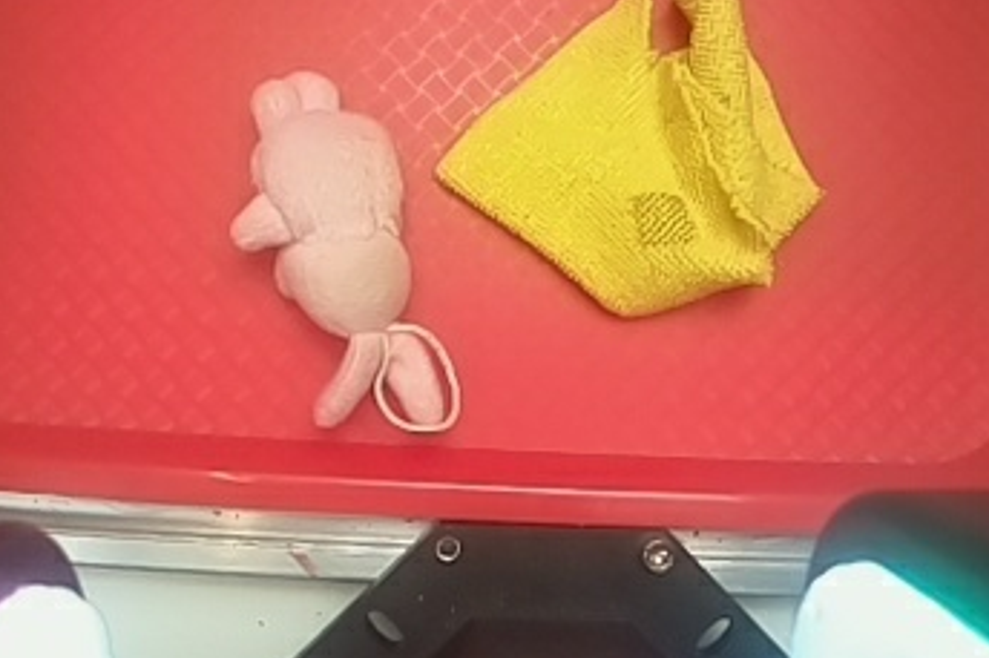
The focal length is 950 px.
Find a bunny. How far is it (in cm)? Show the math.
Location: (329, 222)
Edges: (284, 74), (364, 401)
Size in pixels = √((364 − 284)² + (401 − 74)²) = 337 px
Physical size ≈ 10.4 cm
Distance = focal length × physical size ÷ size in pixels = 950 × 10.4 ÷ 337 = 29.3 cm
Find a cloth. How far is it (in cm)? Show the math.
Location: (636, 156)
Edges: (564, 46), (781, 242)
Size in pixels = √((781 − 564)² + (242 − 46)²) = 292 px
Physical size ≈ 9.1 cm
Distance = focal length × physical size ÷ size in pixels = 950 × 9.1 ÷ 292 = 29.6 cm
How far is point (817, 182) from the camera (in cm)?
30.3
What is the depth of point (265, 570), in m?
0.30
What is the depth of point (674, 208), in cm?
29.5
